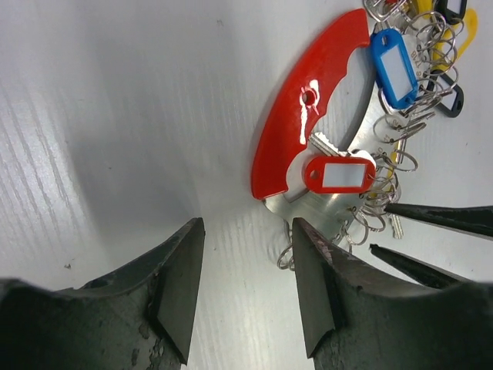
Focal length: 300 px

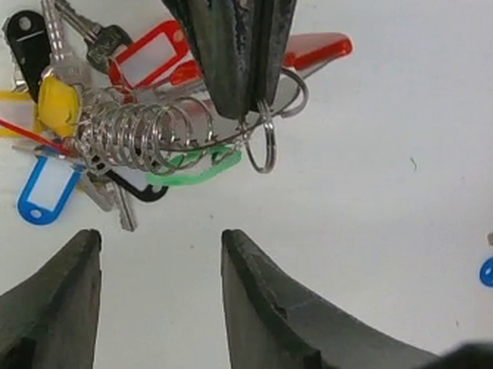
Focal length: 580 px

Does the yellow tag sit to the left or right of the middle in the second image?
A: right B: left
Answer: B
